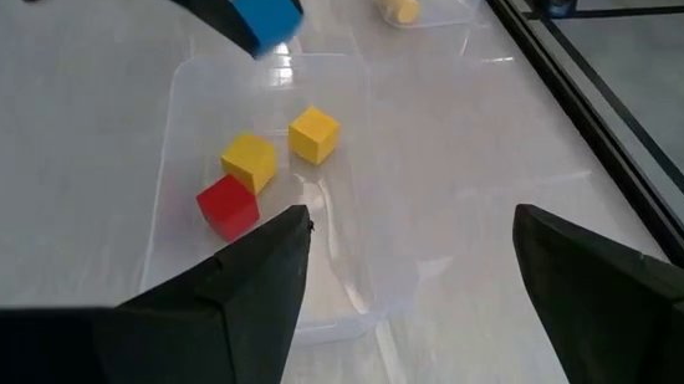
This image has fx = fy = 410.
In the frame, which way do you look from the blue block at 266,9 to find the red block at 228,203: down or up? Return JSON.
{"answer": "down"}
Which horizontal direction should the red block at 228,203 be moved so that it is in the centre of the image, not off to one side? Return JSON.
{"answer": "right"}
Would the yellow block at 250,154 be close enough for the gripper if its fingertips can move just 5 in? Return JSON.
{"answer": false}
